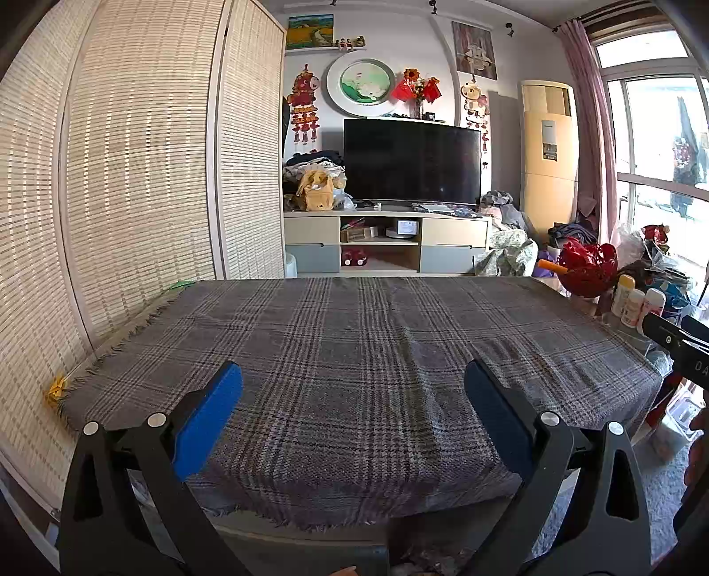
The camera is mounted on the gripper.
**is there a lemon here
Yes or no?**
no

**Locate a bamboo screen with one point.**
146,177

